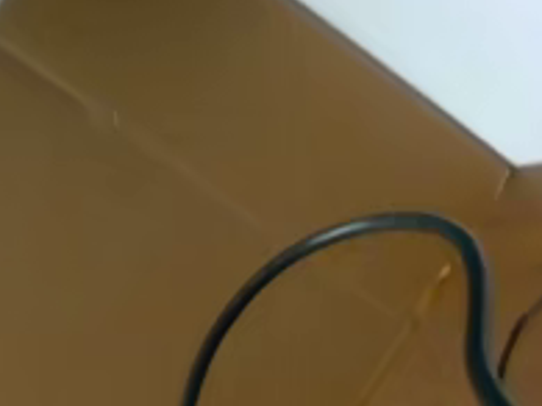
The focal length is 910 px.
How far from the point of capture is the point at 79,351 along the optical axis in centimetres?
93.0

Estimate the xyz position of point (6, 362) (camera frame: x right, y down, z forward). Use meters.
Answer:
(-0.274, 0.165, 0.901)

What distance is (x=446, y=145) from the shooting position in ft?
3.574

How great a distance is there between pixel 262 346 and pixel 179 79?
11.94 inches

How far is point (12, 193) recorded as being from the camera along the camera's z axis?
0.912m

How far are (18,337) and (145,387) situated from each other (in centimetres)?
14.9

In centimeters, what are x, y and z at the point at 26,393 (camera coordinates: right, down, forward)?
(-25.5, 19.9, 90.7)

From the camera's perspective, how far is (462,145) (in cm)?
109.7

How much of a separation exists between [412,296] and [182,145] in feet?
1.035

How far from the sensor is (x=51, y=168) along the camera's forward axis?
3.044 feet

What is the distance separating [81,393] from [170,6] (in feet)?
1.383

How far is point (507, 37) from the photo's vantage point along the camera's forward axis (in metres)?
0.892

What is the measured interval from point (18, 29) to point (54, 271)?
0.833 feet

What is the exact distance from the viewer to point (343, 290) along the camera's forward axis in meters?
1.039

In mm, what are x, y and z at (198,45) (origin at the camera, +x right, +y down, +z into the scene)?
(-82, -167, 991)

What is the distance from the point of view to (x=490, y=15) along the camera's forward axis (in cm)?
87.3

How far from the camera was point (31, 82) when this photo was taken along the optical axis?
36.43 inches
